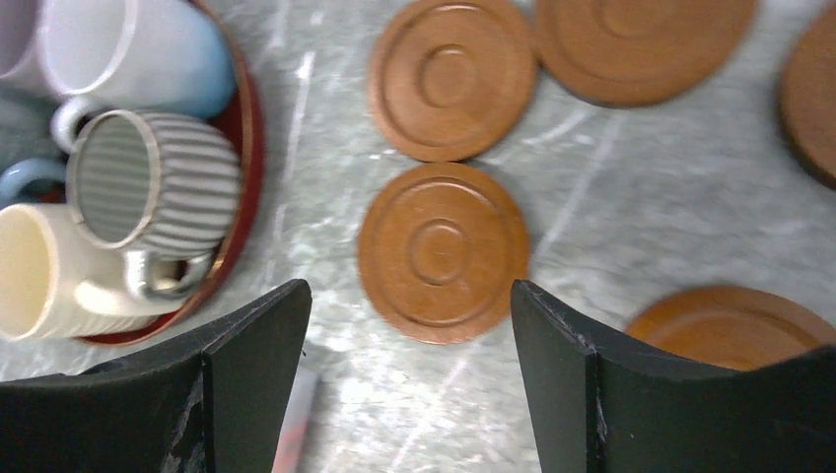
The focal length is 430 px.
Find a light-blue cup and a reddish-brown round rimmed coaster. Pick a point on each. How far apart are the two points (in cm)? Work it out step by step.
Light-blue cup: at (33, 171), depth ≈ 32.9 cm
Reddish-brown round rimmed coaster: at (443, 245), depth ≈ 26.1 cm
Gap in the image plane ≈ 32.1 cm
Depth gap = 32.9 - 26.1 = 6.8 cm
Distance = √(gap in the image plane² + depth gap²) = √(32.1² + 6.8²) = 32.8 cm
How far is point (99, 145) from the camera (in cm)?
27.6
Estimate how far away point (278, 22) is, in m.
0.325
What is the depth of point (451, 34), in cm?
26.4
